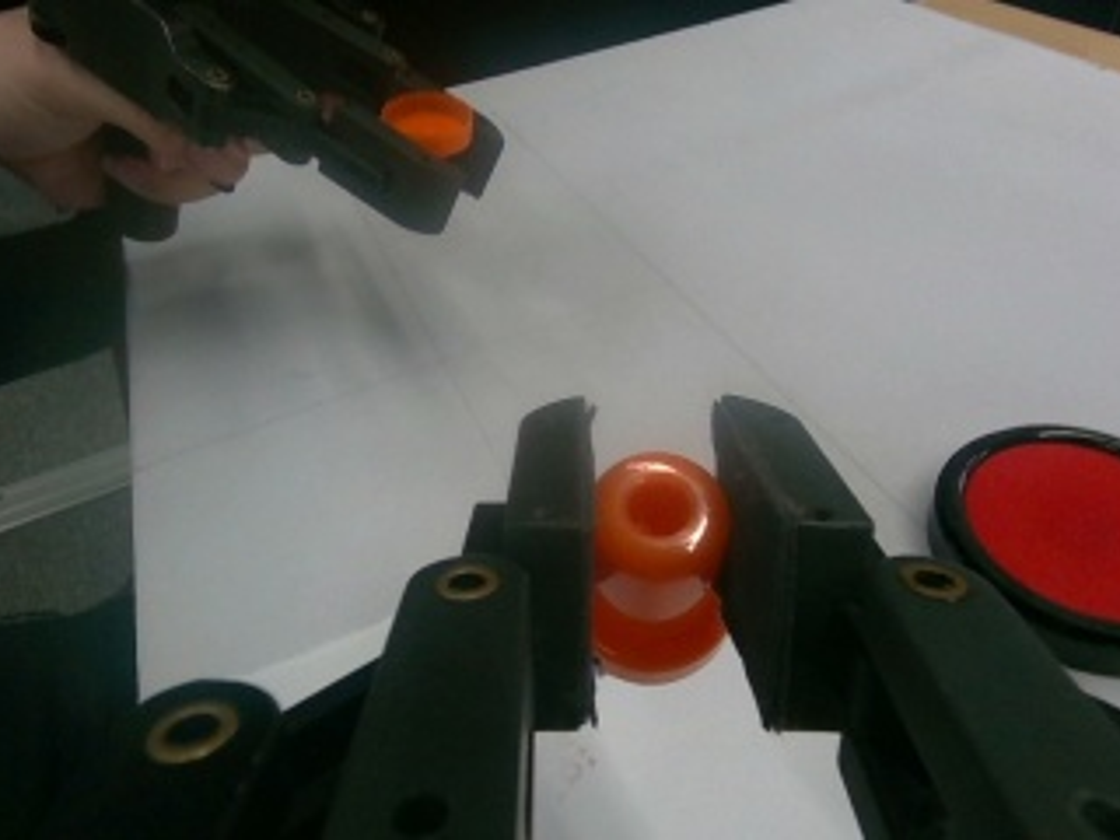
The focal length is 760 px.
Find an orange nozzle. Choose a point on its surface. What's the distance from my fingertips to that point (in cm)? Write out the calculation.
Where the fingertips would meet: at (646, 463), depth ≈ 11.2 cm
Orange nozzle: at (425, 113), depth ≈ 22.6 cm
Forward = object depth - fingertip depth = 22.6 - 11.2 = 11.4 cm
Right of the fingertips ≈ -5.7 cm
Down from the fingertips ≈ -9.8 cm
Total distance = √(forward² + right² + down²) = √(11.4² + (-5.7)² + (-9.8)²) = 16.1 cm
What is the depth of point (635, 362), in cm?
26.4
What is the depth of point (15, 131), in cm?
24.3
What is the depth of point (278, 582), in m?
0.210
